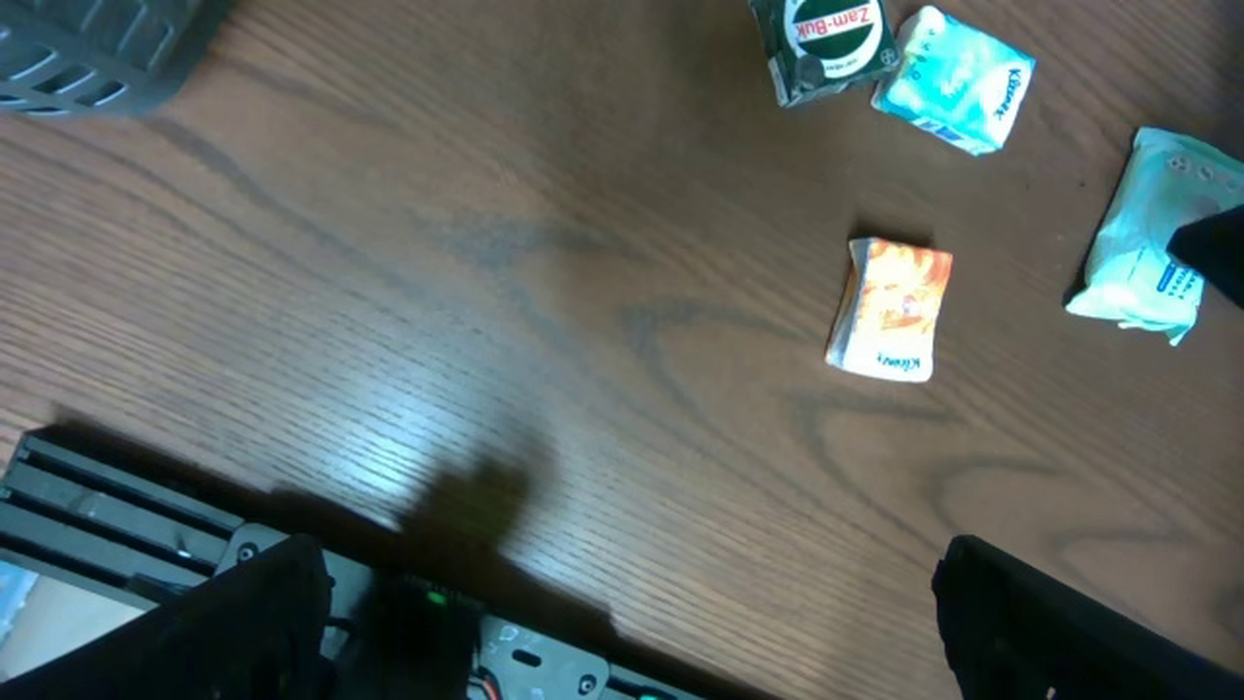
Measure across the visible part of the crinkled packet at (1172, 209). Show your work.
True span ≈ 12.1 cm
Opposite edges: (1125, 328), (1200, 142)
Span in pixels = √((1200 − 1125)² + (328 − 142)²) = 201 px
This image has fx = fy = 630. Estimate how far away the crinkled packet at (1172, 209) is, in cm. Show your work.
Depth = focal length × true span / span in pixels = 630 × 12.1 / 201 = 37.9 cm
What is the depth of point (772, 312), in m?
0.36
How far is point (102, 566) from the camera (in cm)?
28.6
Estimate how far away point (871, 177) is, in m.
0.36
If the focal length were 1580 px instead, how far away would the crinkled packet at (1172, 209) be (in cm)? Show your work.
Depth = focal length × true span / span in pixels = 1580 × 12.1 / 201 = 95.1 cm
